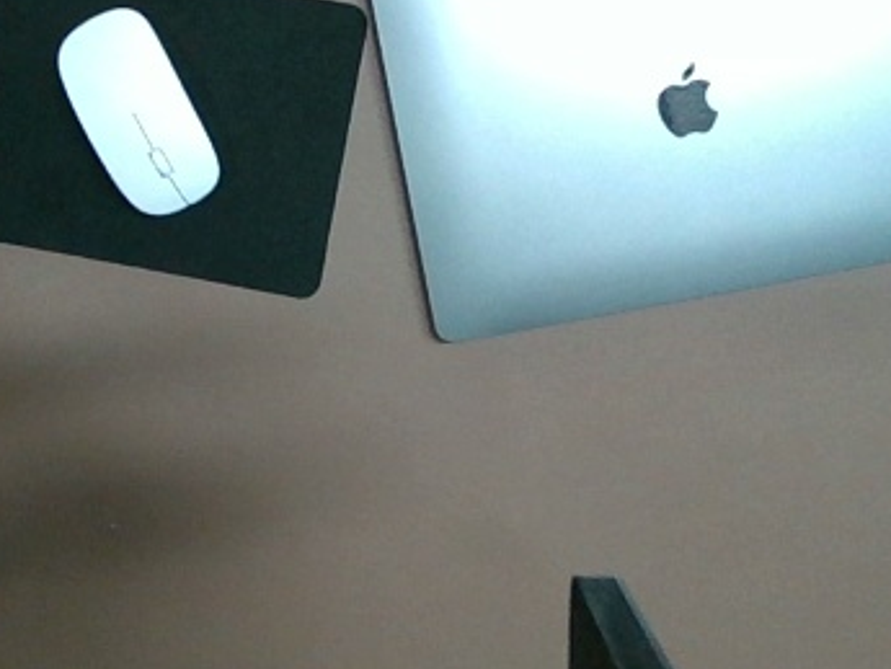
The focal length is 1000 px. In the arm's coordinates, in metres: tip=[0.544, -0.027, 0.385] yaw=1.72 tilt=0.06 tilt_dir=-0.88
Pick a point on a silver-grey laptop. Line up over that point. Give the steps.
Silver-grey laptop: pixel (688, 96)
Going straight down, the gripper lands at: (364, 252)
Error right in the picture ≈ 0.173 m
Error up in the picture ≈ 0.081 m
Picture right, in the arm's axes = (cos(yaw), sin(yaw)) = (cos(1.72), sin(1.72)) = (-0.149, 0.989)
Picture up, in the arm's axes = (-sin(yaw), cos(yaw)) = (-0.989, -0.149)
Move = error right × picture right + error up × picture up = 0.173 × (-0.149, 0.989) + 0.081 × (-0.989, -0.149) = (-0.106, 0.159) m
Target = tip + move = (0.544, -0.027) + (-0.106, 0.159) = (0.438, 0.132) m
Length of the move = √((-0.106)² + 0.159²) = 0.191 m
Lined up before the move (within 0.02 m)? 0.191 ≥ 0.02, so no
